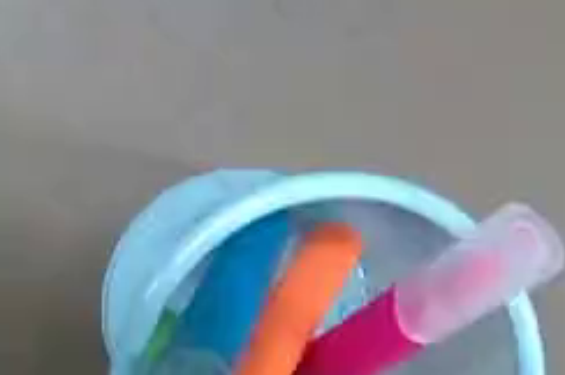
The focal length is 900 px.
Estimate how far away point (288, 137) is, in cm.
27.1
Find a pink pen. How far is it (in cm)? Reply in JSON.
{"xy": [510, 255], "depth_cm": 18.7}
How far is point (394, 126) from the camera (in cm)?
27.9
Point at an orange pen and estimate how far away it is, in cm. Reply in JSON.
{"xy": [320, 267], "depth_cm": 19.3}
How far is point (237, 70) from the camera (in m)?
0.27
